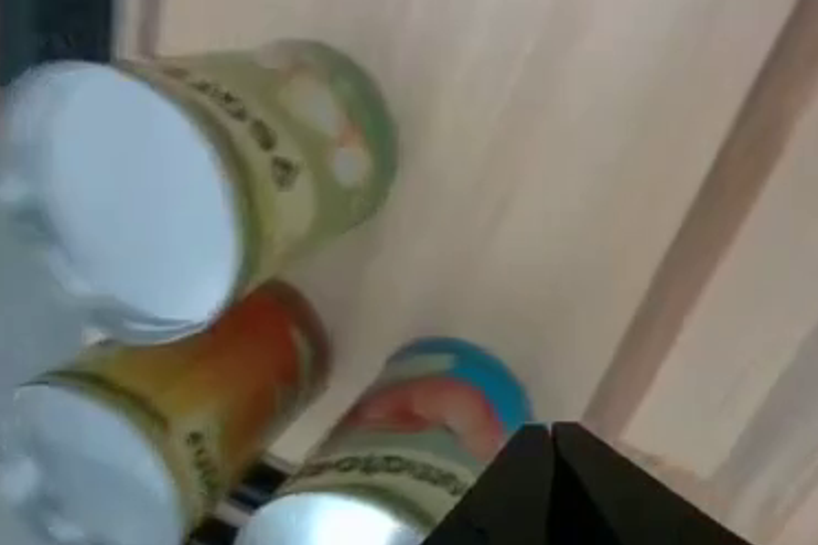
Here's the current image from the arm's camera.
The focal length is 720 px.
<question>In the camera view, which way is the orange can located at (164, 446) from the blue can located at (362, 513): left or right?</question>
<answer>left</answer>
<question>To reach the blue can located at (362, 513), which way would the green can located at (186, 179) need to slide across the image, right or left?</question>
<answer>right</answer>
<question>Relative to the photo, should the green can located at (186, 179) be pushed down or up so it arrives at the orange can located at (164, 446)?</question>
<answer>down</answer>
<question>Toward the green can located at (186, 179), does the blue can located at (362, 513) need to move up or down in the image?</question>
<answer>up</answer>
